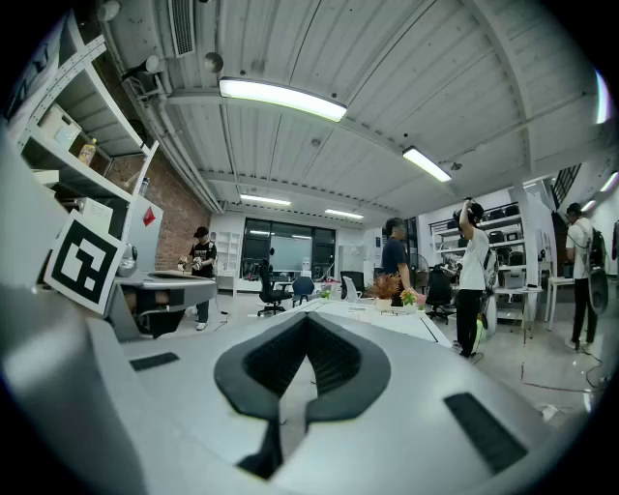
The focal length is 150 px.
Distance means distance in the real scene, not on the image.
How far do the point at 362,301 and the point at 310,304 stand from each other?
1.46 meters

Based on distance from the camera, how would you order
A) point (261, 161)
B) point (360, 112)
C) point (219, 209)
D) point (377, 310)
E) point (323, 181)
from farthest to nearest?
point (219, 209), point (323, 181), point (261, 161), point (360, 112), point (377, 310)

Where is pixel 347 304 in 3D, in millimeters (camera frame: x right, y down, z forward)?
(279, 458, 1012)

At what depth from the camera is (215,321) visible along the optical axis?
6.546 feet

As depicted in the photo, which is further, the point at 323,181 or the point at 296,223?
the point at 296,223

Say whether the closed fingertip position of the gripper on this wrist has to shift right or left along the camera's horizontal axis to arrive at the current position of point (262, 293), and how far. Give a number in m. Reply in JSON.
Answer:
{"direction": "left", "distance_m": 0.873}

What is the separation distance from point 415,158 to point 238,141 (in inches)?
104.04

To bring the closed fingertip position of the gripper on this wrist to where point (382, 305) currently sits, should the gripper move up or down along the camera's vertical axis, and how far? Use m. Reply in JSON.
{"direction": "down", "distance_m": 0.354}

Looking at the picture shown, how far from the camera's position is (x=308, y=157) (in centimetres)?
231.2

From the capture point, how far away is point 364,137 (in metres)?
1.51

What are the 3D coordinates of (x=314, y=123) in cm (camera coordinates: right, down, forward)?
(6.5, -158.2, 162.3)

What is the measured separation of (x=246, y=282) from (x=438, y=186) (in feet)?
19.04

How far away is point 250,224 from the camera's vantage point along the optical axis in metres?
4.65

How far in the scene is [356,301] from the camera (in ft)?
6.90

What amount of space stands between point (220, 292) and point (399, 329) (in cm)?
461.2

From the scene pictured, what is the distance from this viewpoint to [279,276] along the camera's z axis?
4687 mm

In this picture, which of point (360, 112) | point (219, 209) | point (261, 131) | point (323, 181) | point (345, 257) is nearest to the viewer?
point (360, 112)

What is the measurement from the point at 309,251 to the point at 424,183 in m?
3.90

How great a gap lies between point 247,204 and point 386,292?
4.65m

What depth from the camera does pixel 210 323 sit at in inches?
74.71

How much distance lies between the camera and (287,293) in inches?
106.13

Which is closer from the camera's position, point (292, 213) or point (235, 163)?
point (235, 163)

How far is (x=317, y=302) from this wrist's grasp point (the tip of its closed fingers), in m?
1.05

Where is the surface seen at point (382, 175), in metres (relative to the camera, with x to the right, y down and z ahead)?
(1.450, -1.335, 2.593)

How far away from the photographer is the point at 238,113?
4.687 feet

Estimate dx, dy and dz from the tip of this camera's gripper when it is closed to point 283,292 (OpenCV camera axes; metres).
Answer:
(-0.478, 0.883, 2.499)

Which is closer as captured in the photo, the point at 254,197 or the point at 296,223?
the point at 254,197
